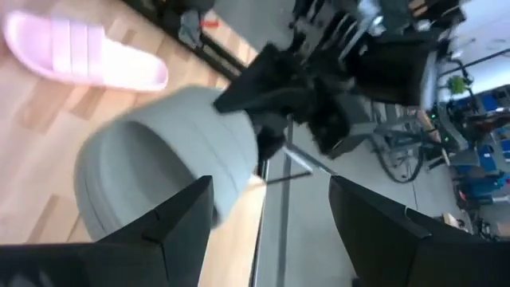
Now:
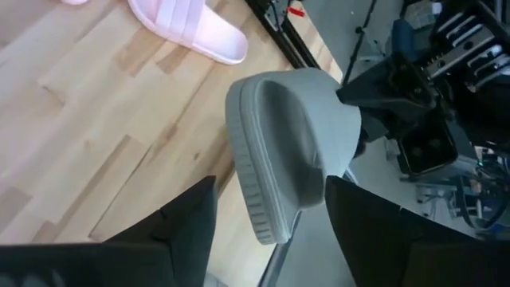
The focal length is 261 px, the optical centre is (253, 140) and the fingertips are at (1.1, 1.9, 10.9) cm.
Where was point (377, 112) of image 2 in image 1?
[269, 106]
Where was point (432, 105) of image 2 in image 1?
[310, 87]
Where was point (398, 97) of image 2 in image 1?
[278, 88]
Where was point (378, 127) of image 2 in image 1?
[279, 120]
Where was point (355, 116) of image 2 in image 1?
[241, 122]
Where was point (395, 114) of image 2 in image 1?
[284, 104]
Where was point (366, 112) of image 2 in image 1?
[262, 109]
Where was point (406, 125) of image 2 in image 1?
[300, 111]
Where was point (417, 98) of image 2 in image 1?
[296, 84]
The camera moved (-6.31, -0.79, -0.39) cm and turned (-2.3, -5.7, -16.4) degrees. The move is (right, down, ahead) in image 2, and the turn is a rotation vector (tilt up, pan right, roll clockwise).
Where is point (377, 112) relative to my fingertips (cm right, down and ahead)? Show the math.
Same point in image 1: (269, 106)
Lens distortion: small
Corrected for the turn = (269, 106) rotated by (2.3, 5.7, 16.4) degrees = (306, 105)
Parallax in x = 306 - 377 = -71 px
Pixels from centre = 306 - 253 = 53 px
Depth = (focal length * move right - pixels from centre * move ahead) / parallax = (261 * (-6.31) - 53 * (-0.39)) / (-71) = (-1646.91 - (-20.67)) / (-71) = -1626.24 / (-71) = 22.9 cm
Right of the camera ≈ 11.0 cm
Down from the camera ≈ -2.6 cm
Offset = (right, down, depth) - fingertips = (11.0, -2.6, 22.9) - (1.1, 1.9, 10.9) = (9.9, -4.5, 12.0) cm
Between the fingers? no
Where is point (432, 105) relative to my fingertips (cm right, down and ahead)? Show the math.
Same point in image 1: (310, 87)
Lens distortion: small
Corrected for the turn = (310, 87) rotated by (2.3, 5.7, 16.4) degrees = (353, 97)
Parallax in x = 353 - 432 = -79 px
Pixels from centre = 353 - 253 = 100 px
Depth = (focal length * move right - pixels from centre * move ahead) / parallax = (261 * (-6.31) - 100 * (-0.39)) / (-79) = (-1646.91 - (-39)) / (-79) = -1607.91 / (-79) = 20.4 cm
Right of the camera ≈ 14.2 cm
Down from the camera ≈ -2.8 cm
Offset = (right, down, depth) - fingertips = (14.2, -2.8, 20.4) - (1.1, 1.9, 10.9) = (13.1, -4.7, 9.5) cm
Between the fingers? no
